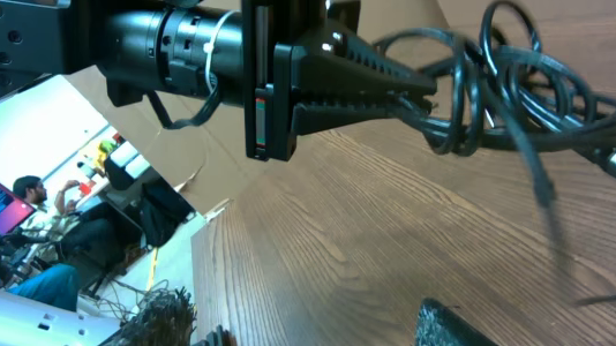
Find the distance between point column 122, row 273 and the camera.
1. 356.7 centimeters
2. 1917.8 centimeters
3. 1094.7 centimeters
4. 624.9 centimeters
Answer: 1
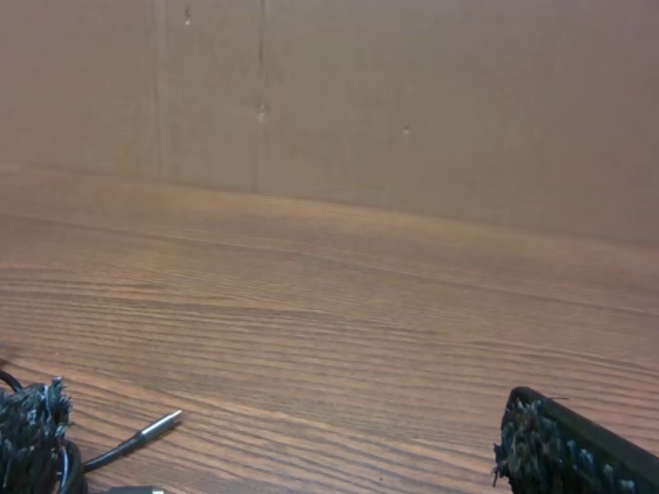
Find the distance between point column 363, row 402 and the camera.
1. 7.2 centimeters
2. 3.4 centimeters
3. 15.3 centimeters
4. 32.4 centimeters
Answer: 4
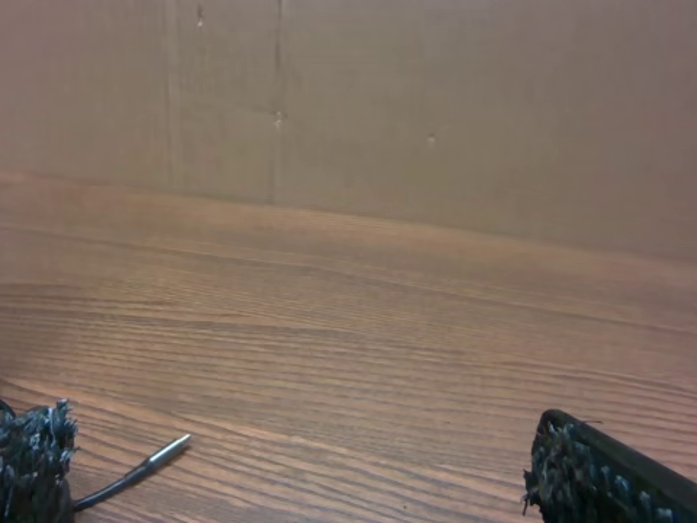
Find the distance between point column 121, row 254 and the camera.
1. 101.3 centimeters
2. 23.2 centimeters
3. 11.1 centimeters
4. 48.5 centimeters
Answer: 4
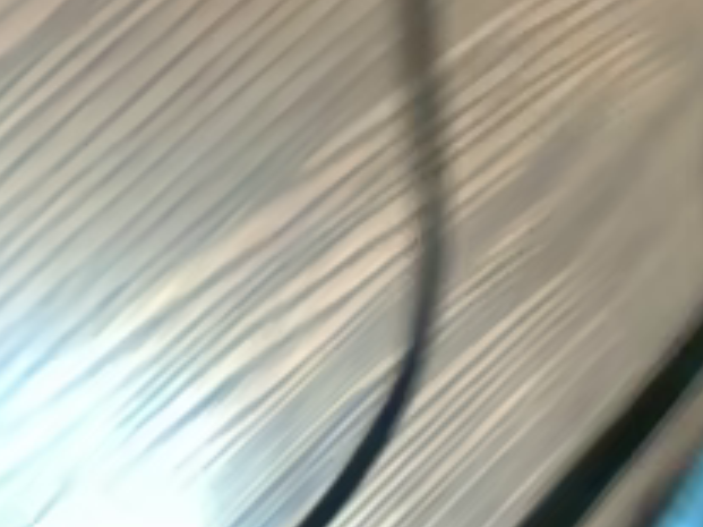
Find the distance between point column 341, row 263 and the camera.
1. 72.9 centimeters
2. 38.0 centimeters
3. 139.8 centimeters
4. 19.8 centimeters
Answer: 2
